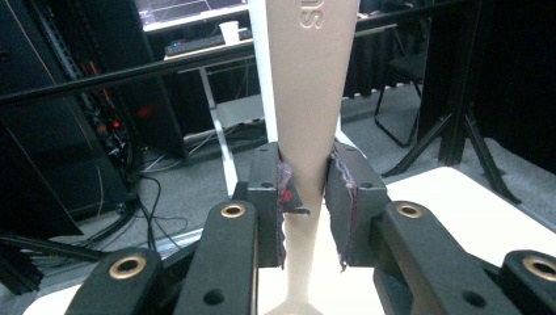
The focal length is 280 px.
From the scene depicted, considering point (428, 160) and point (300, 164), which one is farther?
point (428, 160)

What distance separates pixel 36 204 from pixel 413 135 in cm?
196.8

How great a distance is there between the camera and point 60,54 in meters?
1.257

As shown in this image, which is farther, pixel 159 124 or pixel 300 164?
pixel 159 124

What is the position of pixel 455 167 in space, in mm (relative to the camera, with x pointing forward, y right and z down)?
(1447, 918, 53)

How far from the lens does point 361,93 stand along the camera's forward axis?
2.226 metres

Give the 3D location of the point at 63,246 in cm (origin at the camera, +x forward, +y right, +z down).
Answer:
(112.8, -85.5, 35.7)

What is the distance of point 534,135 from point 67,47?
84.75 inches

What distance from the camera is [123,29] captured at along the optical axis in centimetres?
139.1

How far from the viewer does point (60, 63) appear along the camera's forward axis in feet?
4.037

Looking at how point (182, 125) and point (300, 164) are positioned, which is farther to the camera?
point (182, 125)

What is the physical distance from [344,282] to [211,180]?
4.120 feet

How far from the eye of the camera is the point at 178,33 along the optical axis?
1.454 meters

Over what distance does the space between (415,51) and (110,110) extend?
2.001 metres

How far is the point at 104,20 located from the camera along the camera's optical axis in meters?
1.434

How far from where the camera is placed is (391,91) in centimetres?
229.6

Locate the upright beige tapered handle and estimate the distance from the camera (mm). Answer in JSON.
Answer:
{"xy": [308, 99], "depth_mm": 83}

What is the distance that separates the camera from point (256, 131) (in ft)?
6.493
